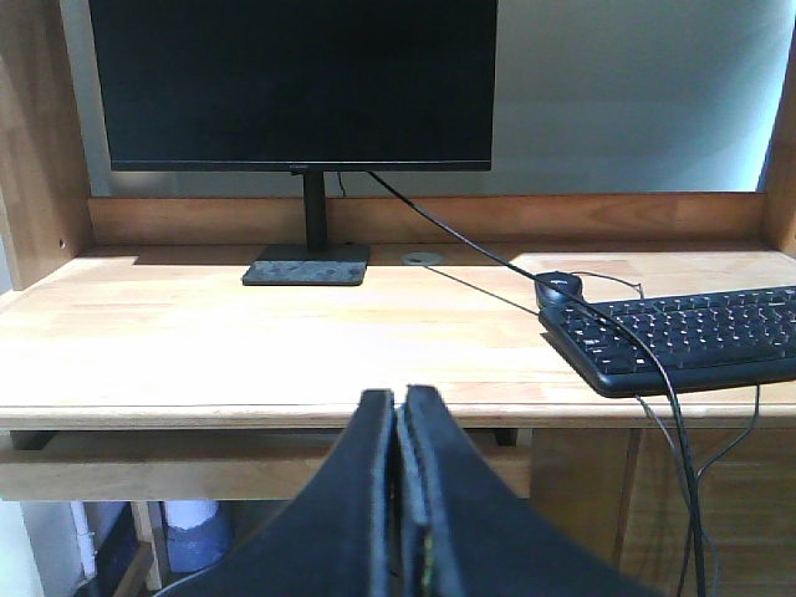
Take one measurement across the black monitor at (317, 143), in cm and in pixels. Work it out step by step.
Actual size: about 53.1 cm
Endpoints: (107, 143), (491, 143)
Size in pixels = 491 - 107 = 384 px
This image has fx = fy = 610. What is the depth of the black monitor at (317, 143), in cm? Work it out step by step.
Distance = focal length * actual size / size in pixels = 610 * 53.1 / 384 = 84.4 cm
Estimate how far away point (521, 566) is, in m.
0.062
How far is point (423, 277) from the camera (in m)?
0.899
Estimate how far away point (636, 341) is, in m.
0.622
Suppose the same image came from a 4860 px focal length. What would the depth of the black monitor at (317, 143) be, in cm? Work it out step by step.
Distance = focal length * actual size / size in pixels = 4860 * 53.1 / 384 = 672.0 cm
